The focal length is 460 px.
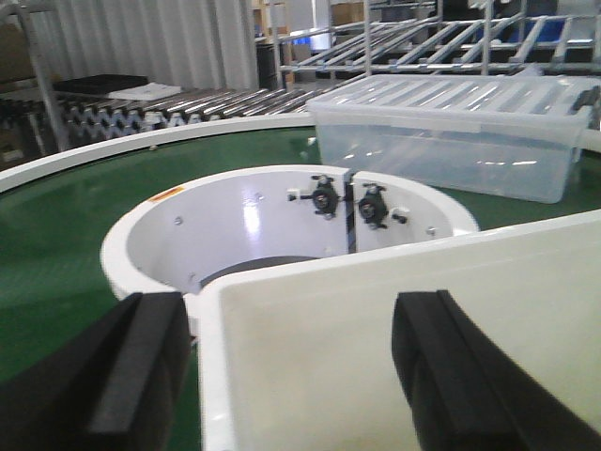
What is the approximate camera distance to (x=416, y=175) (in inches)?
40.65

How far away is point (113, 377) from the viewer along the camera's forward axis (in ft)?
0.303

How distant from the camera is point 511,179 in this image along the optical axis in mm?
910

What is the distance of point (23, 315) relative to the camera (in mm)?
702

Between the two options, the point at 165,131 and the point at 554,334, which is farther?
the point at 165,131

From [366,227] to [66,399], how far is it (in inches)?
38.30

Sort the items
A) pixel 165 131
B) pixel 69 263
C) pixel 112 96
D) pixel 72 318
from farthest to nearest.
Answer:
pixel 112 96 → pixel 165 131 → pixel 69 263 → pixel 72 318

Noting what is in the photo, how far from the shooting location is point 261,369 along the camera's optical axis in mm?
350

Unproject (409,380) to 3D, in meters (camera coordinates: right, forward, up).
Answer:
(0.028, 0.108, -0.040)

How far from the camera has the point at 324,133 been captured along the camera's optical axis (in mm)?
1131

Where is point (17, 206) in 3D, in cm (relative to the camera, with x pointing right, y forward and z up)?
(-64.4, 111.5, 0.1)

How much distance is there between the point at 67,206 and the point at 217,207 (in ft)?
1.158

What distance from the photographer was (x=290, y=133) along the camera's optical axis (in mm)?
1509

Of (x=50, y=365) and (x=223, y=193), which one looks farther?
(x=223, y=193)

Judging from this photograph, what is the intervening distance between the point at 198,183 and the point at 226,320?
2.457ft

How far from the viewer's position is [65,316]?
0.690 meters

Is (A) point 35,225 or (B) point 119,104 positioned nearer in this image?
(A) point 35,225

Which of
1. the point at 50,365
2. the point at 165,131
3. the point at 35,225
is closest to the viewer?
the point at 50,365

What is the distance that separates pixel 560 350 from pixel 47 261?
80.7cm

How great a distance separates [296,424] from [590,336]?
0.263 m

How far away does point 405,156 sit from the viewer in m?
1.028

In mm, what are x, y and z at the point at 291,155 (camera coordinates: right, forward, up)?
(11, 1301, 144)

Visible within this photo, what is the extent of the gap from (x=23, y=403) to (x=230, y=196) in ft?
3.301
